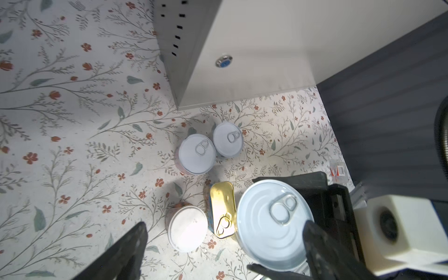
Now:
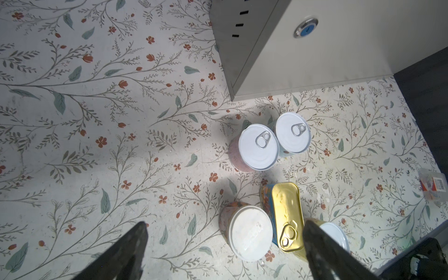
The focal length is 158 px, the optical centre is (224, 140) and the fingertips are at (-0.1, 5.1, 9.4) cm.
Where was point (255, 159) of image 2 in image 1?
[194, 165]
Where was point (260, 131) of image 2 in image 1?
[199, 140]
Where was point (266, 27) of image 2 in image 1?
[191, 58]
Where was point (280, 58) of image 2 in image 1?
[211, 79]
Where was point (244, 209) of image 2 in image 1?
[183, 209]
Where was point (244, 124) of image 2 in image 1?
[189, 131]
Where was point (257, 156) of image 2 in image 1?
[196, 162]
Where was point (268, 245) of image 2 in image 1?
[205, 236]
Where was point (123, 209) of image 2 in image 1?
[62, 224]
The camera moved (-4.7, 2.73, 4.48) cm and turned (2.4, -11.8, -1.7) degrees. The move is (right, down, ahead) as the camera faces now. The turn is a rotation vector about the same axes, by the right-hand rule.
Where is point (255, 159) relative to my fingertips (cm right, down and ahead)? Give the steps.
Same point in image 1: (194, 165)
Lens distortion: small
Without the rotation = (194, 165) rotated by (-2.4, 11.8, 1.7) degrees = (226, 171)
Shift in x = 226 - 255 = -29 px
Pixels from centre = 226 - 224 = 2 px
Depth = (focal length × move right - pixels from centre × move ahead) / shift = (158 × (-4.7) - 2 × 4.48) / (-29) = (-742.6 - 8.96) / (-29) = -751.56 / (-29) = 25.9 cm
Right of the camera ≈ 5.1 cm
Down from the camera ≈ 2.9 cm
Offset = (right, down, depth) - fingertips = (5.1, 2.9, 25.9) - (-0.1, 5.1, 9.4) = (5.2, -2.2, 16.5) cm
If I closed now, would that point be between the fingertips? no
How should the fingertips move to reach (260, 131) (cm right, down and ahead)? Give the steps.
Same point in image 1: (199, 140)
Lens distortion: small
Without the rotation = (199, 140) rotated by (-2.4, 11.8, 1.7) degrees = (232, 146)
Shift in x = 232 - 260 = -28 px
Pixels from centre = 232 - 224 = 8 px
Depth = (focal length × move right - pixels from centre × move ahead) / shift = (158 × (-4.7) - 8 × 4.48) / (-28) = (-742.6 - 35.84) / (-28) = -778.44 / (-28) = 27.8 cm
Right of the camera ≈ 6.5 cm
Down from the camera ≈ -1.4 cm
Offset = (right, down, depth) - fingertips = (6.5, -1.4, 27.8) - (-0.1, 5.1, 9.4) = (6.6, -6.5, 18.4) cm
If I closed now, would that point be between the fingertips? no
